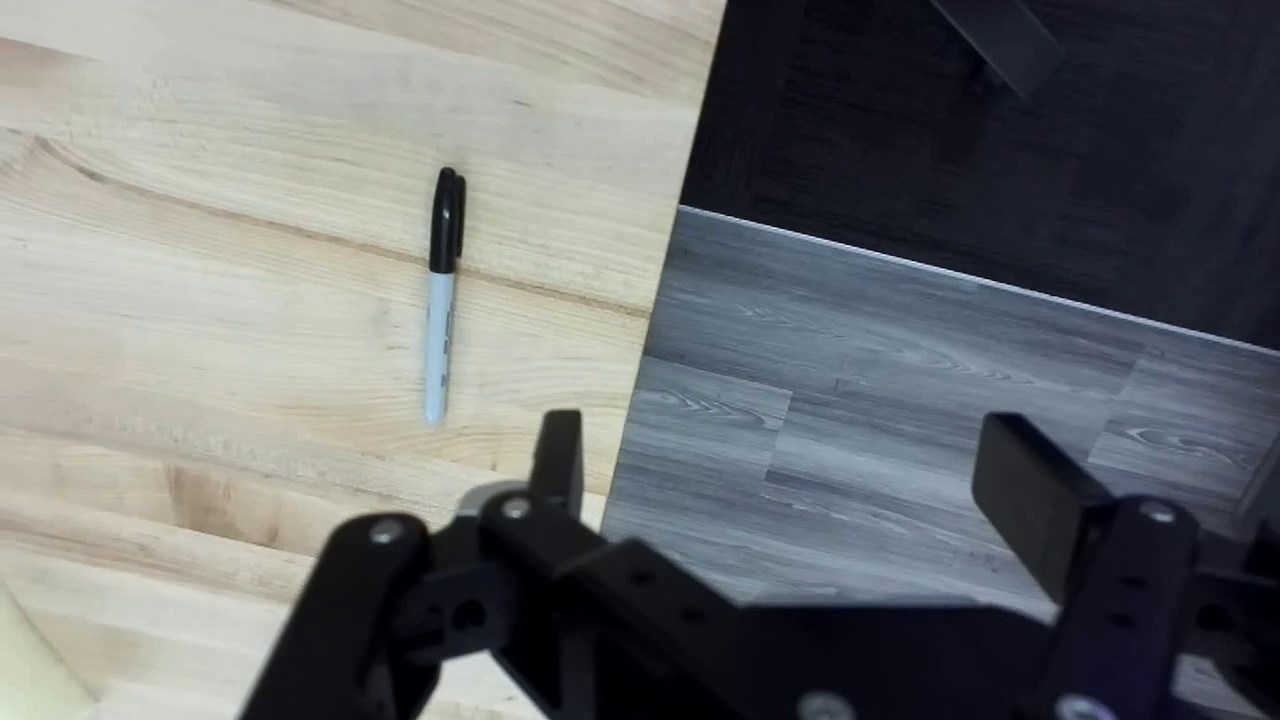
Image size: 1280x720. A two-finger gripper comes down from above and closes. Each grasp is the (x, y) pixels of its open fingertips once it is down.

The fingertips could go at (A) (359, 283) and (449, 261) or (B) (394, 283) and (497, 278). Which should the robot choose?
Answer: B

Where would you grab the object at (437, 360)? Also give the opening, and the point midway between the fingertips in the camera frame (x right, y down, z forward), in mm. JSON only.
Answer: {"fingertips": [[414, 286], [476, 296]], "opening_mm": 32, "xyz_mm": [-102, -36, 375]}

